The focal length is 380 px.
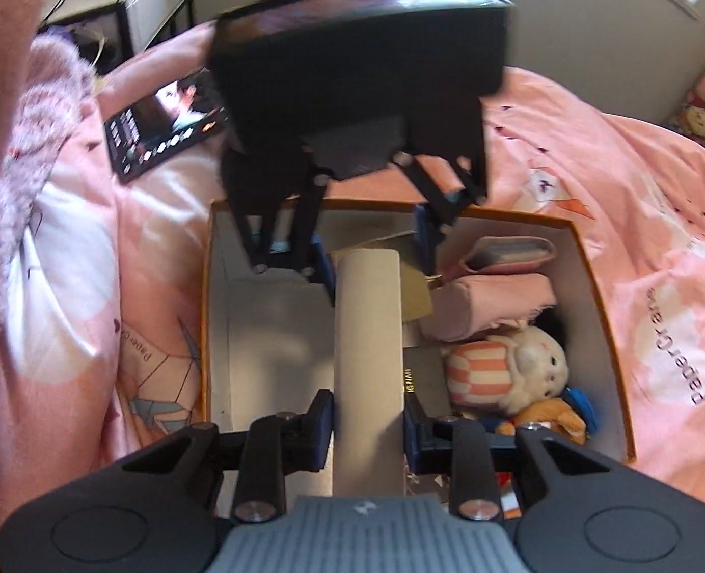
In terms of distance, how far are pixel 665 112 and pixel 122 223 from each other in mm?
2291

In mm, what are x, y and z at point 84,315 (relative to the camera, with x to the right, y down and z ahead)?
(-172, 16, 200)

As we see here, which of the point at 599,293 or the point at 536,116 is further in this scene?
the point at 536,116

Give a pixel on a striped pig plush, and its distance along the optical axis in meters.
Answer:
(507, 370), 0.284 meters

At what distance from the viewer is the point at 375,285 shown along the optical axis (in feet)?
0.49

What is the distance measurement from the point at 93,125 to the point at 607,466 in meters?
0.41

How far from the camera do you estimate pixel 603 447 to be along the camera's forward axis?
9.59 inches

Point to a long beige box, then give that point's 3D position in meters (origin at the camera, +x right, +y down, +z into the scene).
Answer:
[370,334], at (0.006, 0.018, 0.139)

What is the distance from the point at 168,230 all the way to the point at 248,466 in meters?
0.23

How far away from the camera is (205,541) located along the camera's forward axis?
0.146 ft

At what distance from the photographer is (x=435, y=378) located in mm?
298

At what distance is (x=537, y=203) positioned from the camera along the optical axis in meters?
0.40

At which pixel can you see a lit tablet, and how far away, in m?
[166,120], 0.284 m

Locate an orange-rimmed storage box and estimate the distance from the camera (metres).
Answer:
[268, 334], 0.309 metres

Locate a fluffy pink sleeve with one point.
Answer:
[13, 181]

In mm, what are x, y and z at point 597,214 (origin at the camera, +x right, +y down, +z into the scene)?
(308, -96, 405)

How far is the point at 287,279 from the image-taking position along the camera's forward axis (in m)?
0.33

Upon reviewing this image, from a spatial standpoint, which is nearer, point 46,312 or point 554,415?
point 46,312

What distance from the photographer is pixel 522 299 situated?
28.7 centimetres

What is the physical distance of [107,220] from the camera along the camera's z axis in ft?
0.81

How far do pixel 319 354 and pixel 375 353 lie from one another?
17.2 centimetres

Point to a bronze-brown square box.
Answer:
(418, 293)
